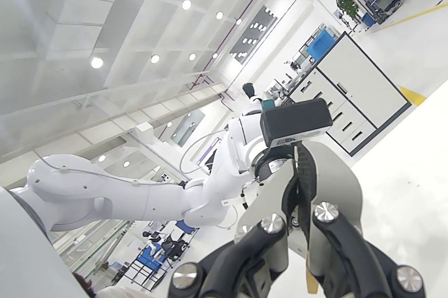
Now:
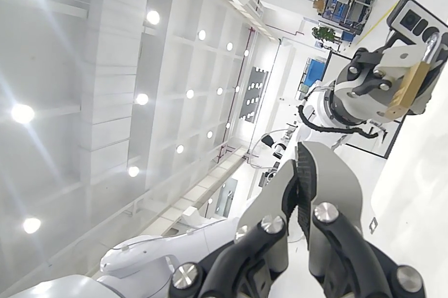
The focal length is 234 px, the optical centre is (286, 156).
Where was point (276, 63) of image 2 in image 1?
[289, 13]
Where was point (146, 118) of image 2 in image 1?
[129, 10]
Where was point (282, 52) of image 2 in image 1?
[299, 4]
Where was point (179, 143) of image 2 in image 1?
[156, 52]
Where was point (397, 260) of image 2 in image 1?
hidden
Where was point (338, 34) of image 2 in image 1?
[361, 14]
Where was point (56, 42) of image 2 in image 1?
out of view
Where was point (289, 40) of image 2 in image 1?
out of view
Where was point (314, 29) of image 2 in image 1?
out of view
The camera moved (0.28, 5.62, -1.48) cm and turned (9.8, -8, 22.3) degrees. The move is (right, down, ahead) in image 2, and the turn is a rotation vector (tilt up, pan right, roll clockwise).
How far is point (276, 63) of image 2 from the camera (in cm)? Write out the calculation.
In image 1: (289, 13)
Lens distortion: small
Without the rotation = (289, 13) rotated by (-9.8, 8, -22.3) degrees = (277, 65)
Disparity in y = 65 - 63 = 2 px, too small to triangulate
Depth by eye ≈ 641.5 cm
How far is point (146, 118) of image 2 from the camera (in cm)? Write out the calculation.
In image 1: (129, 10)
Lens distortion: too large to triangulate
Depth by eye ≈ 391.9 cm
